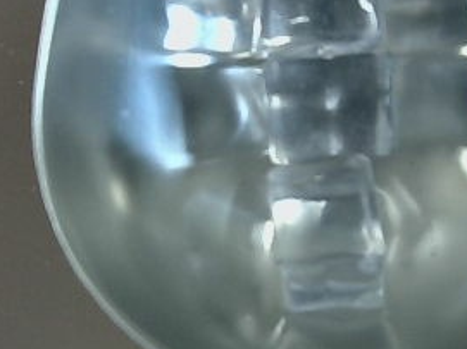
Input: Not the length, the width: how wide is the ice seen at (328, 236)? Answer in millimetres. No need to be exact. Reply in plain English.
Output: Close to 18 mm.
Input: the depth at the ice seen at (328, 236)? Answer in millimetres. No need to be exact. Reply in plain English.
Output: Maybe 132 mm.
